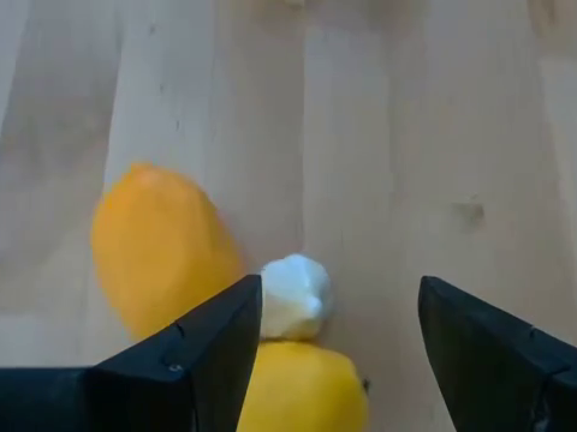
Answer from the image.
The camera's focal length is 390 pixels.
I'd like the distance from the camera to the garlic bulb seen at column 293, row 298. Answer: 15.2 cm
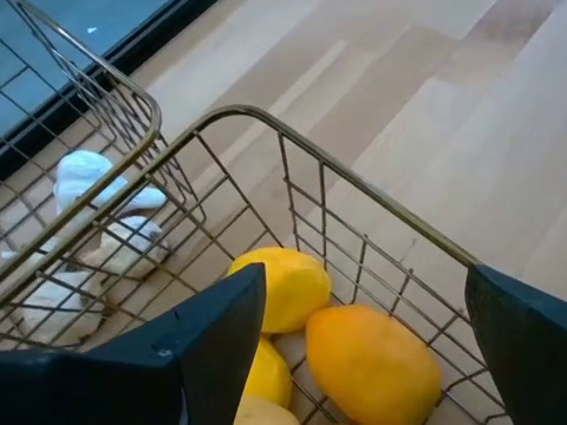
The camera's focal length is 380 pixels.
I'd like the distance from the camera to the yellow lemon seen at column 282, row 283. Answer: 21.2 cm
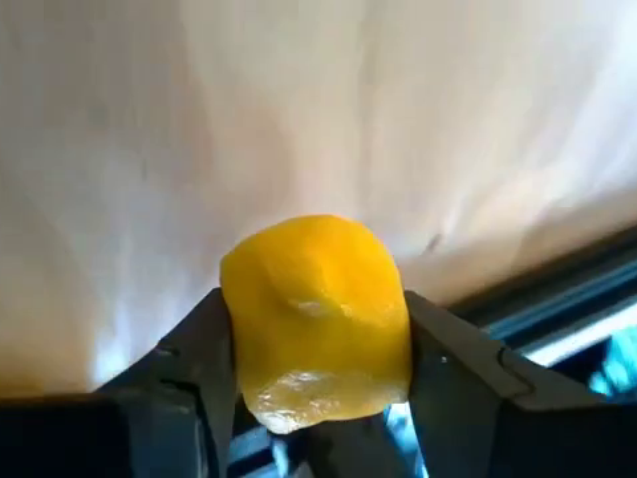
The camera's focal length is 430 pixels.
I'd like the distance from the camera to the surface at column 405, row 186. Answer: 16.1 cm
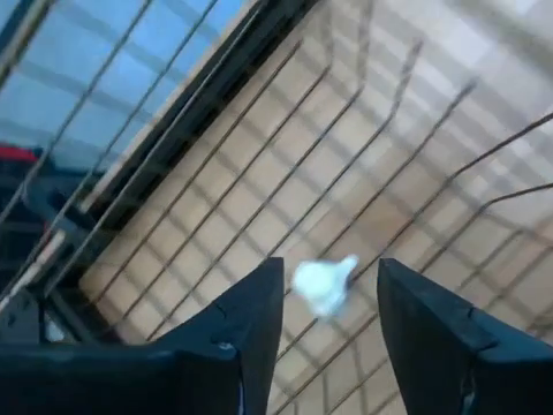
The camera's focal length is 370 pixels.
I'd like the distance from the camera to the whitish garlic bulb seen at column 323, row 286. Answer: 21.9 cm
